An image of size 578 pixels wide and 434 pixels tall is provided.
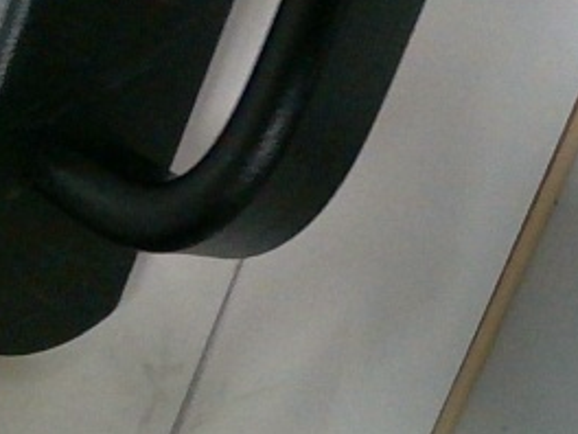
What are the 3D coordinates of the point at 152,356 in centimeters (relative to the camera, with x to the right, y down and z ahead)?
(-2.0, 2.0, 12.5)

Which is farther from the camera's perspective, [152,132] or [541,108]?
[541,108]

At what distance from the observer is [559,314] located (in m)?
0.23

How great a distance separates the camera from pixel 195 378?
136mm

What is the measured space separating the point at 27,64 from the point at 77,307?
0.03 meters

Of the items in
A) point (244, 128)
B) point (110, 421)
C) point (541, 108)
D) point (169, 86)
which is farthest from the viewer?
point (541, 108)

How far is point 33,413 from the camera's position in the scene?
0.365 ft

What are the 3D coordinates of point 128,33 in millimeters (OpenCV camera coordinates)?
(-17, -20, 92)

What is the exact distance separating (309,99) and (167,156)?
3.5 centimetres

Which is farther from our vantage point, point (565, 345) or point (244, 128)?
point (565, 345)

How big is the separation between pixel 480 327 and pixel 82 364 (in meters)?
0.14

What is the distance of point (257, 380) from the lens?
0.15 metres

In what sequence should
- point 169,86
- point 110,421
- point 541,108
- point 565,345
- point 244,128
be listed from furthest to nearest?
1. point 565,345
2. point 541,108
3. point 110,421
4. point 169,86
5. point 244,128

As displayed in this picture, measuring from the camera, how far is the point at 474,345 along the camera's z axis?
9.13 inches

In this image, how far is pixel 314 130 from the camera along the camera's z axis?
7.5 centimetres

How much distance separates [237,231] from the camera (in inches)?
2.99

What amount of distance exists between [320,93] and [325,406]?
0.380ft

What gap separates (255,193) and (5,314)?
0.132 feet

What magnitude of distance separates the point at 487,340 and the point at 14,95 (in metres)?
0.18

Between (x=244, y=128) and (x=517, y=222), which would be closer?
(x=244, y=128)

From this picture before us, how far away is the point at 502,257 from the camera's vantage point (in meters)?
0.22

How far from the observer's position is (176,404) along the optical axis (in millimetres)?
135

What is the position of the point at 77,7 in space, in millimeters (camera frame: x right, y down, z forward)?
(-21, -21, 86)
